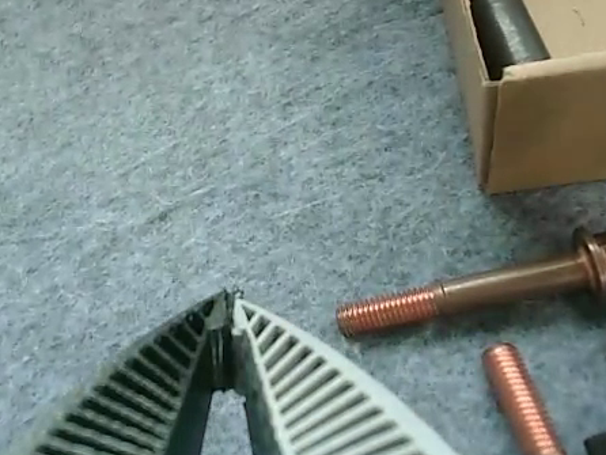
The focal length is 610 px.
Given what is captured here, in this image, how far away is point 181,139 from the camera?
0.729ft

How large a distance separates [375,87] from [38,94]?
14.2 cm

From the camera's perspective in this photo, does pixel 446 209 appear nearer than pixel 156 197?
Yes

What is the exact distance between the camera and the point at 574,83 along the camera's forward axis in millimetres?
140

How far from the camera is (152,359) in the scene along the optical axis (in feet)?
0.355

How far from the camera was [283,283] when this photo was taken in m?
0.187

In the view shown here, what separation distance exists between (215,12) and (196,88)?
1.53 inches

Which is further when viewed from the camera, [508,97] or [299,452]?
[508,97]

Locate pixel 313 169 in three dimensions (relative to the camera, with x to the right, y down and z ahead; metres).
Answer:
(0.003, -0.019, 0.203)

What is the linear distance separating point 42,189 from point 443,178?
5.75 inches

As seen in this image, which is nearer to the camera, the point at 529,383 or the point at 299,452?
the point at 299,452

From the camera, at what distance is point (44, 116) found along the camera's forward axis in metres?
0.245

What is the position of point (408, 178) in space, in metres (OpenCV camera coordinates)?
(0.033, -0.015, 0.193)

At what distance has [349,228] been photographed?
0.624 ft

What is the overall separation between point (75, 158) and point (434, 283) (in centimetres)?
14.2

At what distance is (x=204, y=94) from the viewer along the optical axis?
0.229 m

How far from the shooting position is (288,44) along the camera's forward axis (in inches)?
9.08
